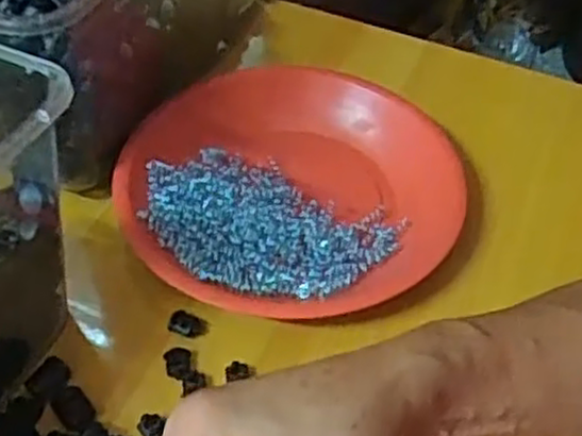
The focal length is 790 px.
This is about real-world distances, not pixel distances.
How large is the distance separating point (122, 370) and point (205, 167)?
13.6cm

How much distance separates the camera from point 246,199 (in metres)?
0.452

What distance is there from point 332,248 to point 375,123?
10.6 cm

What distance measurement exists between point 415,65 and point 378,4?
0.725 meters

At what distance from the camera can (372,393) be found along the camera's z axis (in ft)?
0.870

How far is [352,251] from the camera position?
1.427ft

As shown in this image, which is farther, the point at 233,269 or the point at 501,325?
the point at 233,269

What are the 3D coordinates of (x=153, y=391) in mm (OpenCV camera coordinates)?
(-66, 84, 384)

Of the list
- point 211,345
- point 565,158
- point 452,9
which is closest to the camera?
point 211,345

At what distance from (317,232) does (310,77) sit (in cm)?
12.6

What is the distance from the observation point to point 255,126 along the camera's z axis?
0.513 meters

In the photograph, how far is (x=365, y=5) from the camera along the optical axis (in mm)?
1261

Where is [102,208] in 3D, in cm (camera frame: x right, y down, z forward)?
(-11.2, -0.5, 47.2)

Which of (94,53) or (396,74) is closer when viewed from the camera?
(94,53)

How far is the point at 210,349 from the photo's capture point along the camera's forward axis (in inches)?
15.98

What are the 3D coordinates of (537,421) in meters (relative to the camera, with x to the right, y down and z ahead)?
(0.102, 0.085, 0.322)

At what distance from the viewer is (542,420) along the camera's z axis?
323mm

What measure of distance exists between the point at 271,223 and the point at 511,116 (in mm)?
226

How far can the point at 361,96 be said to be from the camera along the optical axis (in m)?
0.509

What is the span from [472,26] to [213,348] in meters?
1.125

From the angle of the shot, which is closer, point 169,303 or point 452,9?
point 169,303

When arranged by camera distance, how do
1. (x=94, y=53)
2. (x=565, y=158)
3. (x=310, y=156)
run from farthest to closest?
(x=565, y=158), (x=310, y=156), (x=94, y=53)

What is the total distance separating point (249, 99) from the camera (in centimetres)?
51.5
